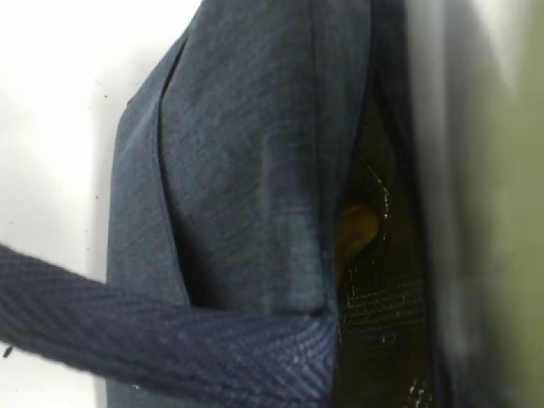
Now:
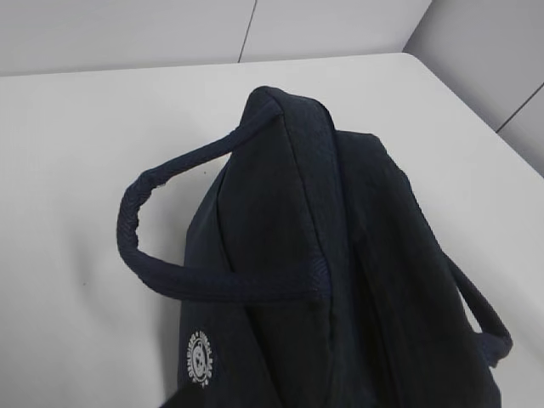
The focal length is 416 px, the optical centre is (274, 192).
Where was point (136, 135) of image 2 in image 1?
out of view
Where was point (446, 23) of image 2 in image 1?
out of view
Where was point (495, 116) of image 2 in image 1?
out of view
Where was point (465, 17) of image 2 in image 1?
out of view
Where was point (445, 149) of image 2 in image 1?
out of view
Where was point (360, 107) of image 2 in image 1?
out of view
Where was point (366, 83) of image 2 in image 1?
out of view
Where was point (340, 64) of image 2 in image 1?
out of view
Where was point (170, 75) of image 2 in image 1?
out of view
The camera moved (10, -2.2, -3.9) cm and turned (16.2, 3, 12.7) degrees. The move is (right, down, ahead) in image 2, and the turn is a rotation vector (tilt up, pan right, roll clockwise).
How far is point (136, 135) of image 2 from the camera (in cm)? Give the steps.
Same point in image 1: out of view, so can't triangulate
Depth ≈ 35.1 cm
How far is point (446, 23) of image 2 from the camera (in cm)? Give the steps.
Same point in image 1: out of view, so can't triangulate
Depth ≈ 61.9 cm
